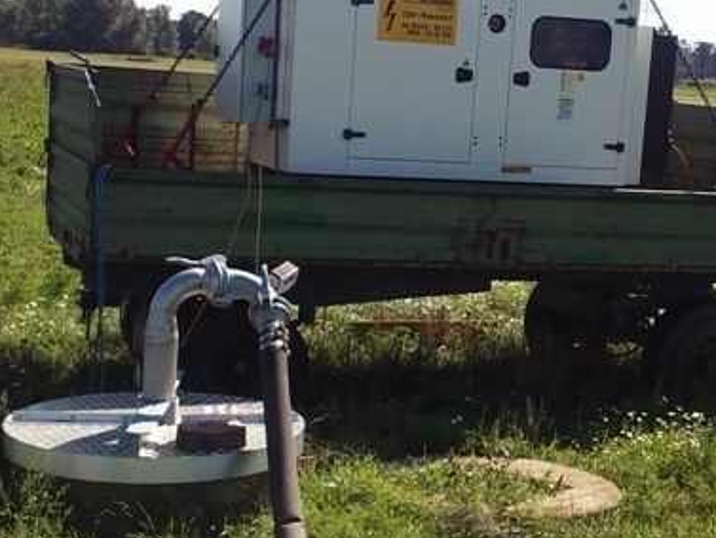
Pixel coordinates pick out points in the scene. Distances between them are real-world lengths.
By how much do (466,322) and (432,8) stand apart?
3072mm

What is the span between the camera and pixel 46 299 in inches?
469

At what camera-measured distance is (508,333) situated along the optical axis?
37.3 feet

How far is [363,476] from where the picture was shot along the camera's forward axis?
731cm

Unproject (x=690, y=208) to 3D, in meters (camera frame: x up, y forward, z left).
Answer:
(0.41, 9.56, -2.21)

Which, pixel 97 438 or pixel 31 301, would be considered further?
pixel 31 301

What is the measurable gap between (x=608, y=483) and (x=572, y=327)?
3009 mm

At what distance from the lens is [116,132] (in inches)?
392

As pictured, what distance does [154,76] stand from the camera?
10071 mm

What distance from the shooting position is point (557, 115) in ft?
31.4

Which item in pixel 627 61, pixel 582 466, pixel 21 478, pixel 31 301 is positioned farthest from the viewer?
pixel 31 301

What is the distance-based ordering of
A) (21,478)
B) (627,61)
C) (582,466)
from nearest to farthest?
(21,478), (582,466), (627,61)

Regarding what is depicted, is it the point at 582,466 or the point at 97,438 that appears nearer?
the point at 97,438

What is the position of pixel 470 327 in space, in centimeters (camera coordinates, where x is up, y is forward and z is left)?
(-46, 1124, -88)

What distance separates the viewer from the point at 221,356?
28.1 ft

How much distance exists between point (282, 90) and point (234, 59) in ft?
1.79

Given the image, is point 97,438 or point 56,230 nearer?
point 97,438

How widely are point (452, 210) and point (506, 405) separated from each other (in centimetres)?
141

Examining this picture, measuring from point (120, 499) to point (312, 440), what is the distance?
6.13ft

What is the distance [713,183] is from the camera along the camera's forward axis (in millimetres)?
11252

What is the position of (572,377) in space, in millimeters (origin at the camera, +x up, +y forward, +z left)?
(-771, 10223, -1528)

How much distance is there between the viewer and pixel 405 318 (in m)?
11.5

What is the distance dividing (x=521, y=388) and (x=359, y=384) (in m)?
1.12
